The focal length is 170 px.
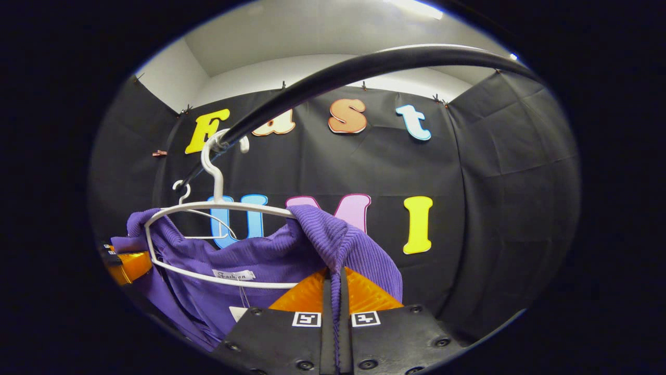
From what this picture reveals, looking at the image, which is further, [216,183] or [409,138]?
[409,138]

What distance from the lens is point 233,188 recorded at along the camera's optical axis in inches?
26.62

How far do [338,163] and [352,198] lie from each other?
7.28 inches

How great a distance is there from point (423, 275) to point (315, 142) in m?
0.890

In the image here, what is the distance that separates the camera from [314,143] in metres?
0.740

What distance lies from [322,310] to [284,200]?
25.43 inches

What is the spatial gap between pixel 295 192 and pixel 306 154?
0.662 feet

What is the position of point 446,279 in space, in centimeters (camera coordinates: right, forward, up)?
(60.9, 62.9, -54.0)

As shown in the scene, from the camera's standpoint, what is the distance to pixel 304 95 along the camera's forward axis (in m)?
0.085

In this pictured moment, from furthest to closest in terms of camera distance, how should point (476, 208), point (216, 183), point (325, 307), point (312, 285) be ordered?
point (476, 208), point (216, 183), point (312, 285), point (325, 307)

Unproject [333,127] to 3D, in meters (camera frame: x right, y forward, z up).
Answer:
(-0.003, 0.764, 0.356)

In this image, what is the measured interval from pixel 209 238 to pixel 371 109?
1.114m

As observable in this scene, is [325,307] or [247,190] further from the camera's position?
[247,190]

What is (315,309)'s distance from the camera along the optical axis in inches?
2.85

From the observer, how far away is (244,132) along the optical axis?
0.400 ft

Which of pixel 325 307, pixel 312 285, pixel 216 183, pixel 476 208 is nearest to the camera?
pixel 325 307

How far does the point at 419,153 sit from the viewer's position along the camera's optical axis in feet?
2.514

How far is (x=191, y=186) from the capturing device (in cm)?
67.0

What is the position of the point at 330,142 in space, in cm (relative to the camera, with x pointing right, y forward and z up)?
(-1.5, 74.7, 25.6)

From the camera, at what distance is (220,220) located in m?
0.619

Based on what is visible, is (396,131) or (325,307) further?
(396,131)

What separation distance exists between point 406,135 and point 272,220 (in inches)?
31.72

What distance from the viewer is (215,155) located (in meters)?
0.152
